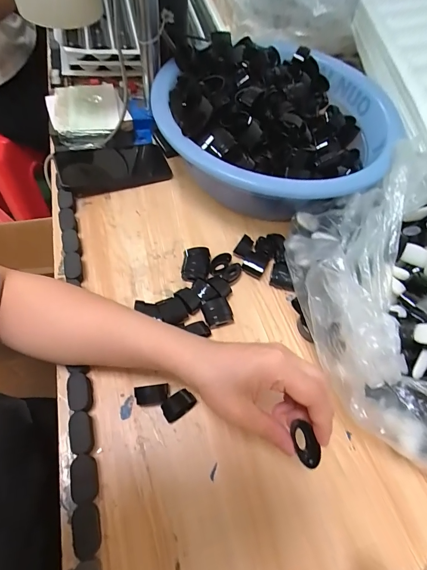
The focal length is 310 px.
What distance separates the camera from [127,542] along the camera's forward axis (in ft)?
0.869

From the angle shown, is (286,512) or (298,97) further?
(298,97)

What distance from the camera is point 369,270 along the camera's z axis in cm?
30.1

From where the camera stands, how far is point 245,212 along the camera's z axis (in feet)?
1.547

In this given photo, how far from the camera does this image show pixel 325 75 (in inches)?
21.41

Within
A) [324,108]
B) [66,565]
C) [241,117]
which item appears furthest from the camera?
[324,108]

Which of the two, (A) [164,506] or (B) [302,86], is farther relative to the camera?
(B) [302,86]

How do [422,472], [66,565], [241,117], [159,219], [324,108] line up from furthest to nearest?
[324,108] → [159,219] → [241,117] → [422,472] → [66,565]

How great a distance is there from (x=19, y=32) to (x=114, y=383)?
0.834 meters

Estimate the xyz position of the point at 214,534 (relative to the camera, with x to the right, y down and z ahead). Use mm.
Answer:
(1, 215, 270)

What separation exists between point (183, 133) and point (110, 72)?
377 mm

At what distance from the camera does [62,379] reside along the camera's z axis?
12.90 inches

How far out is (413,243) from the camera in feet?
1.205

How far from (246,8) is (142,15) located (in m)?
0.367

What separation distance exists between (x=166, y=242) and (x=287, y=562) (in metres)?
0.361

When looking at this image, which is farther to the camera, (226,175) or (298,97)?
(298,97)

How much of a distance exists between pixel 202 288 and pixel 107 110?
0.348 metres

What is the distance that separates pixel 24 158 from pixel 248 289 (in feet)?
2.450

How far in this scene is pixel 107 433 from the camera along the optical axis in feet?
0.999

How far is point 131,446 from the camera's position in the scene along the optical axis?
29.9cm

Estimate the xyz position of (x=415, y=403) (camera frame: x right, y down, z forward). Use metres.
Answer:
(0.195, 0.115, 0.302)

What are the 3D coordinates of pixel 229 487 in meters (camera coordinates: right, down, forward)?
(0.015, 0.187, 0.289)

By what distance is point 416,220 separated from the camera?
0.393m
